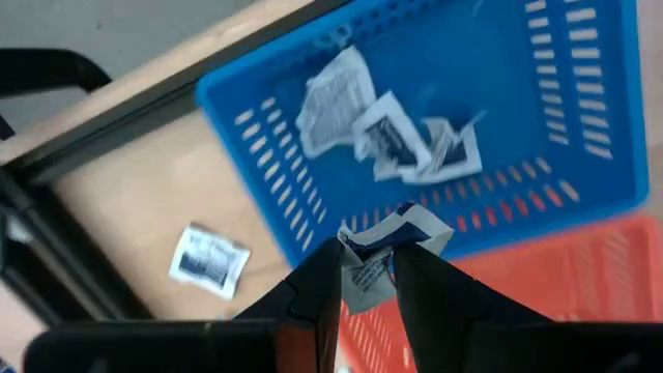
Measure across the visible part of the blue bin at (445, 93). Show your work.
Physical span ≈ 15.6 cm
Opposite edges: (221, 139), (642, 116)
Span in pixels = √((642 − 221)² + (139 − 116)²) = 422 px
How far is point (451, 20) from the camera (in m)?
0.155
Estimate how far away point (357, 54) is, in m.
0.163
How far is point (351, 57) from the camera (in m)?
0.163
